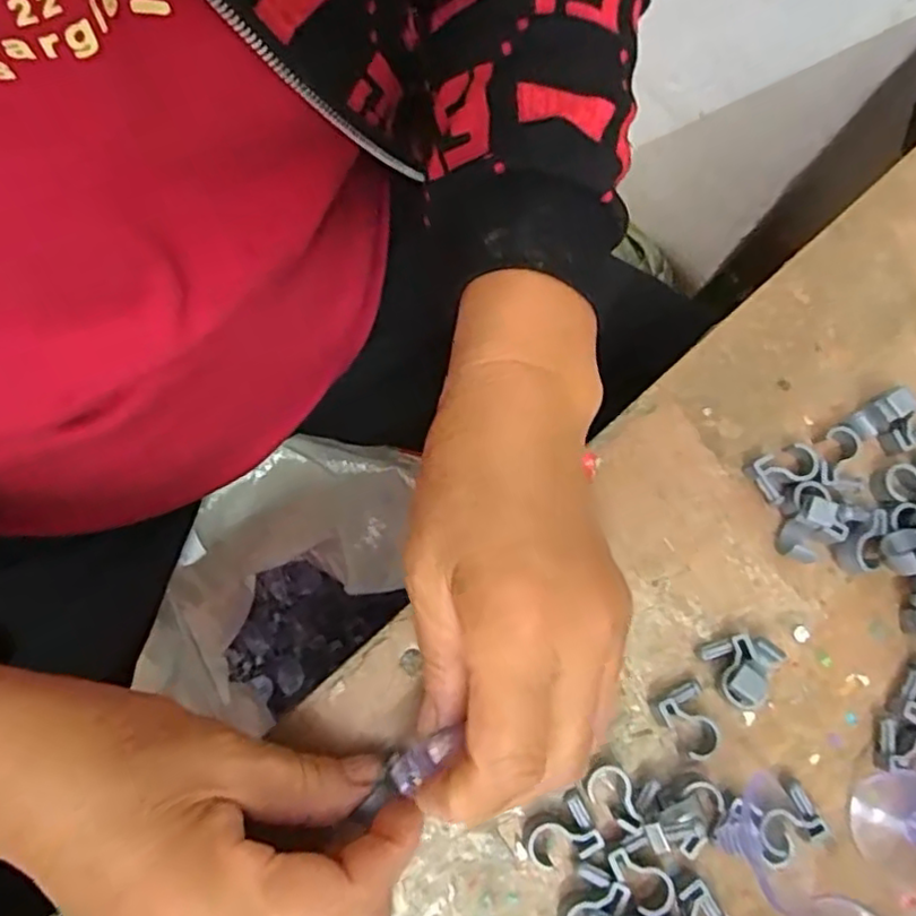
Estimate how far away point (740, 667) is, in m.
0.24
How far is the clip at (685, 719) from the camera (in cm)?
25.0
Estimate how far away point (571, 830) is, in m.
0.23
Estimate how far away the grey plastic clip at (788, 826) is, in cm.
24.2
